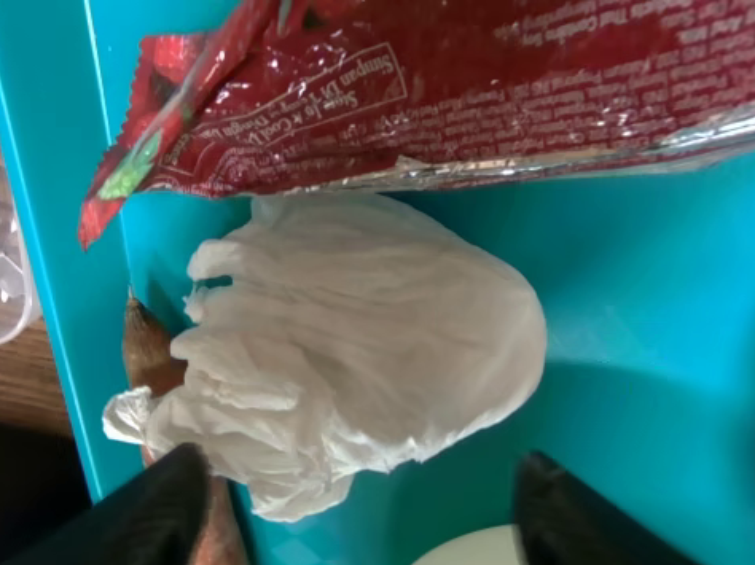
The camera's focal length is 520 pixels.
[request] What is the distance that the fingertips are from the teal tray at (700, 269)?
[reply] 0.076 m
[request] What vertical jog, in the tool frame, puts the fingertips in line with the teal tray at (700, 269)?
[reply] 0.032 m up
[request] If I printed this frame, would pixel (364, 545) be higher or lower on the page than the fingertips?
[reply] lower
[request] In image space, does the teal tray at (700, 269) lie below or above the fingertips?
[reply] above
